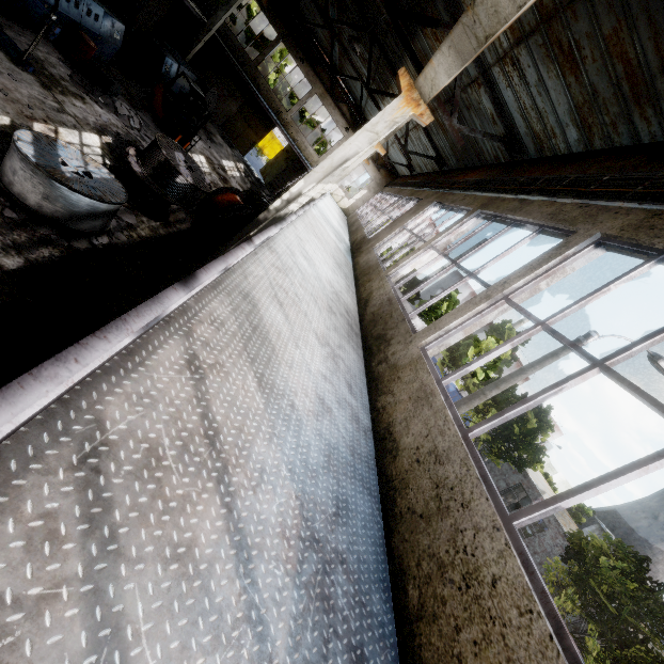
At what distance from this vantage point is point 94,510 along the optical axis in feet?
3.96

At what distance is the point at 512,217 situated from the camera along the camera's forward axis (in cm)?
650

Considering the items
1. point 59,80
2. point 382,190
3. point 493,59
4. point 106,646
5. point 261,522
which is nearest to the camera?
point 106,646

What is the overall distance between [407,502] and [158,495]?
7.31 feet

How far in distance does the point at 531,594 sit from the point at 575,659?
0.96 ft

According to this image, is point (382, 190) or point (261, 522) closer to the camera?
point (261, 522)

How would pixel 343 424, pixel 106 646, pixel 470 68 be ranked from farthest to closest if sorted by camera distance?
1. pixel 470 68
2. pixel 343 424
3. pixel 106 646

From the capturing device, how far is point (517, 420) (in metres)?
24.1

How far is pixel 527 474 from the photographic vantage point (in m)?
25.1

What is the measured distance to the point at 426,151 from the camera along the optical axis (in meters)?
16.7

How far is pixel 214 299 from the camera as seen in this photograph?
2.74m

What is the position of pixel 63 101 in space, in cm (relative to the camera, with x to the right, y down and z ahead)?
(-816, -699, 1029)

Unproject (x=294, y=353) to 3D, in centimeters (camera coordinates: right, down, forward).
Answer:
(-38, 22, 346)

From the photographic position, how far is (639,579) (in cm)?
1276

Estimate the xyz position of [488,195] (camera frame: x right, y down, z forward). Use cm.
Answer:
(384, -335, 840)

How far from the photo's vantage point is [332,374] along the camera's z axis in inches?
160

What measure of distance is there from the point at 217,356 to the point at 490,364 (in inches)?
1280

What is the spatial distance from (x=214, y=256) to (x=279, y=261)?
192 inches

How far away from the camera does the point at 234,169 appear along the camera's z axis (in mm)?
23433

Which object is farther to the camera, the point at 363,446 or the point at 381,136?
the point at 381,136

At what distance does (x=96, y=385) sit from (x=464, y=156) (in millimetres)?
14206

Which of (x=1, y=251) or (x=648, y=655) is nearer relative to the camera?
(x=1, y=251)

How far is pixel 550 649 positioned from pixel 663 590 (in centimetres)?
1996
